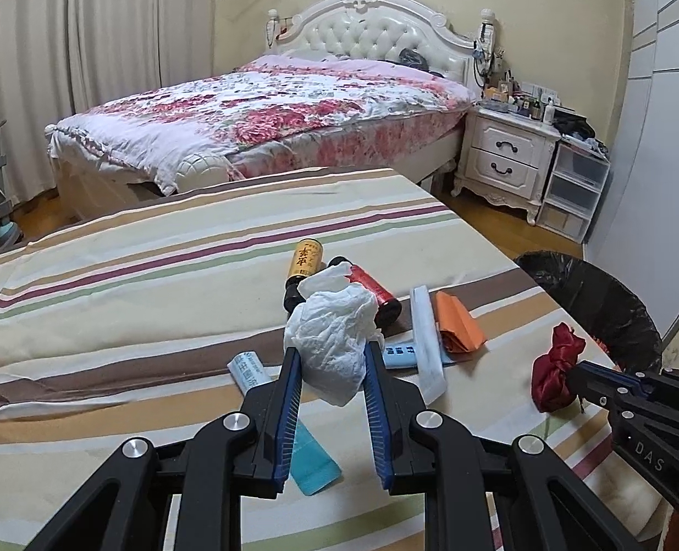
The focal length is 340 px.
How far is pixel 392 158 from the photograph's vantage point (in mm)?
1117

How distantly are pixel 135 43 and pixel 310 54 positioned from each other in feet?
4.847

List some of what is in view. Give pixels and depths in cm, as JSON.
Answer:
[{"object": "white tissue wad", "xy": [332, 339], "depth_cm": 11.3}]

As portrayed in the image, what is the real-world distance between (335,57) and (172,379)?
7.950 ft

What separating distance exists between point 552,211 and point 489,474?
1.996 m

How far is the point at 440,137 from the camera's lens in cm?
143.5

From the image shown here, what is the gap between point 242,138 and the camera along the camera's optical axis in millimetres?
623

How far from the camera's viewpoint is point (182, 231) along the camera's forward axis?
0.333m

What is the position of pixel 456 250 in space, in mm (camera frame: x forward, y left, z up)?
(316, -114, 24)

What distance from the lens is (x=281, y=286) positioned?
0.271m

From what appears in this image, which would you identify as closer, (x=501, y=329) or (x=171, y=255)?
(x=501, y=329)

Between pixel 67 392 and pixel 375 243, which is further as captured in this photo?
pixel 375 243

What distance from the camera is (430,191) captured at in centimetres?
165.4

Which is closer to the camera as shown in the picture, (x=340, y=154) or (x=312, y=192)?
(x=312, y=192)

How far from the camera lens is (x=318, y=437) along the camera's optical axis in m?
0.173

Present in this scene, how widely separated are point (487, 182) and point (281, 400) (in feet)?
6.319

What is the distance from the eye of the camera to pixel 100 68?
1.742 m

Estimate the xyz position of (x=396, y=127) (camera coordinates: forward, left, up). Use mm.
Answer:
(1053, -195, 499)
